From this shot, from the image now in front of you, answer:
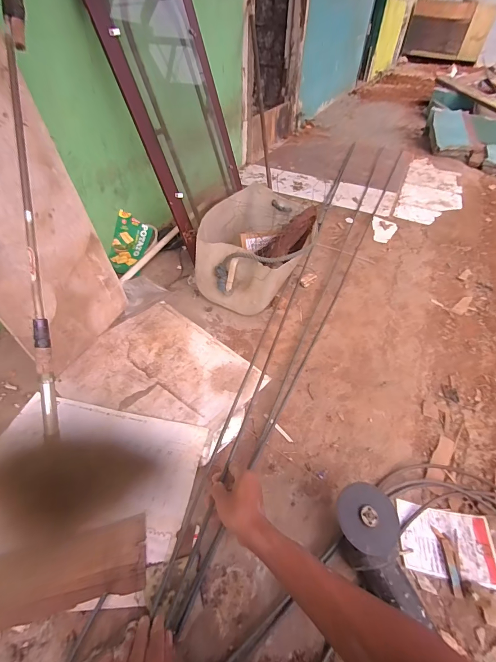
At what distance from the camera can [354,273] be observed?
112.7 cm

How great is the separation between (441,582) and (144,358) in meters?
0.75

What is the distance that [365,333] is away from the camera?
0.94 metres

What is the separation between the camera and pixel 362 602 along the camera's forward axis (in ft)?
1.14

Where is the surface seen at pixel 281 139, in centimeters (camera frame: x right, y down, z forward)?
(22.7, -130.1, 217.7)

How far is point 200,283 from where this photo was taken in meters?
0.93

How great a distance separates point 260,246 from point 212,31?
1.05m

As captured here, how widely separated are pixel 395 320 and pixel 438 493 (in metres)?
0.50

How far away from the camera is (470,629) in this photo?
0.50 metres

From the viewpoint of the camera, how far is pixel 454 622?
0.51 metres

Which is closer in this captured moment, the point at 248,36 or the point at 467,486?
the point at 467,486

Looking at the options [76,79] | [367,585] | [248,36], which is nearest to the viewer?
[367,585]

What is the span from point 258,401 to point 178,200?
2.154 feet

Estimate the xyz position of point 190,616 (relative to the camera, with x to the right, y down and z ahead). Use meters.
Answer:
(-0.087, 0.433, 0.485)

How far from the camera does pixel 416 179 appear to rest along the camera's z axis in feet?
5.69

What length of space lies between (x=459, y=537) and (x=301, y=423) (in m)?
0.35

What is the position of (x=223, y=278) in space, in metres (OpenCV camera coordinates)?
(-0.068, -0.147, 0.894)

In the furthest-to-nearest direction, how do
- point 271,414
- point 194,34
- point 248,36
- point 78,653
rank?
point 248,36 → point 194,34 → point 271,414 → point 78,653

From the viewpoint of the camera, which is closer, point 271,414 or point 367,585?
point 367,585

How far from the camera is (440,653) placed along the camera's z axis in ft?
0.97

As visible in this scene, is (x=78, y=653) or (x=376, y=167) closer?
(x=78, y=653)

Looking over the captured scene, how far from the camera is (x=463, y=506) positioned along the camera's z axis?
622 mm

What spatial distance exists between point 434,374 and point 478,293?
46.2cm
